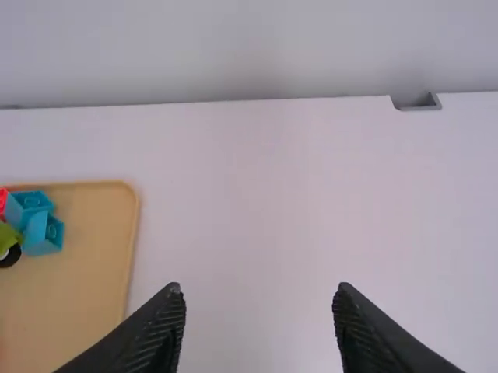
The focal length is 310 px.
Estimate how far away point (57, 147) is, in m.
0.378
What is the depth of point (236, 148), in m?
0.377
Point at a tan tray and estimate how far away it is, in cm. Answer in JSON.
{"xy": [63, 299], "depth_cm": 28.3}
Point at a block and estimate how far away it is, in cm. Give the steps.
Position in the image: (43, 233)
Opposite edges: (43, 210), (43, 254)
Span in the image = 254 - 210 = 44 px
True span ≈ 4.3 cm
Depth = focal length · true span / span in the image = 310 · 4.3 / 44 = 30.3 cm
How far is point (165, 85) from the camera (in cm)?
41.8
